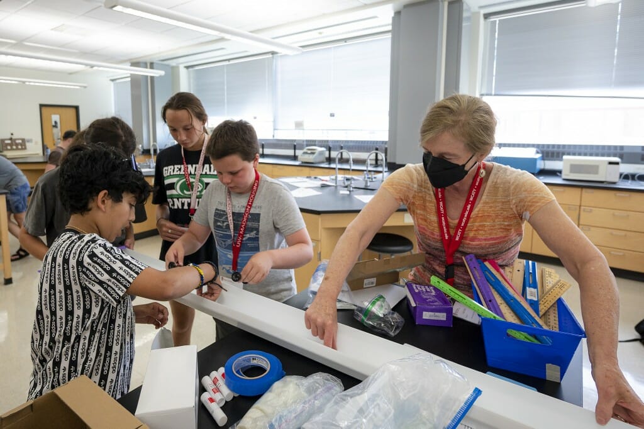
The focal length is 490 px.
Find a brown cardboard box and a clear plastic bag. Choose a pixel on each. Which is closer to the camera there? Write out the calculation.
Brown cardboard box: at (381, 270), depth ≈ 119.3 cm
Clear plastic bag: at (401, 399), depth ≈ 69.0 cm
Compare the depths: 69.0 < 119.3
Closer: clear plastic bag
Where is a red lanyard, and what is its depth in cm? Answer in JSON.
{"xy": [461, 225], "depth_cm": 119.9}
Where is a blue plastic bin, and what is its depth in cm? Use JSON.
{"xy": [532, 351], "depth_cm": 88.4}
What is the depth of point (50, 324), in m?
0.98
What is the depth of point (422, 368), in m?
0.72
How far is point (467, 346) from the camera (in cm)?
99.9
